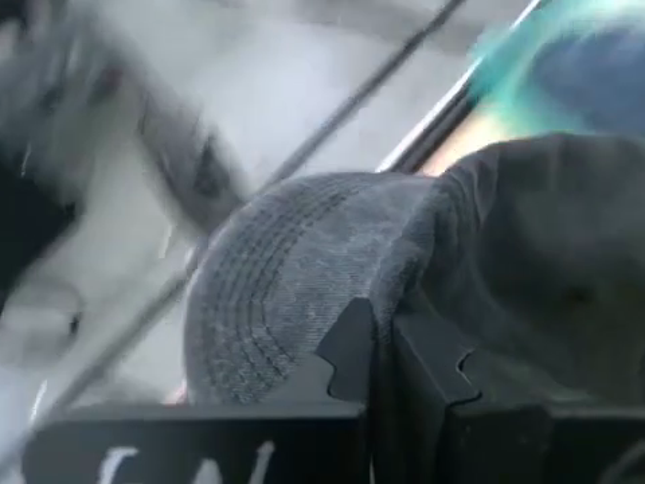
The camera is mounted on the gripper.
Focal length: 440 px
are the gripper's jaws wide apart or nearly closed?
the jaws are nearly closed, with fabric pinched between them.
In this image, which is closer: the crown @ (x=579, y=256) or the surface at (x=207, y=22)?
crown @ (x=579, y=256)
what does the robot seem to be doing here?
it seems to be picking up or moving a grey cap.
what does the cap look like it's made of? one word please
fabric
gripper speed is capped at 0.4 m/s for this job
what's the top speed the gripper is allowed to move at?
0.4 m/s
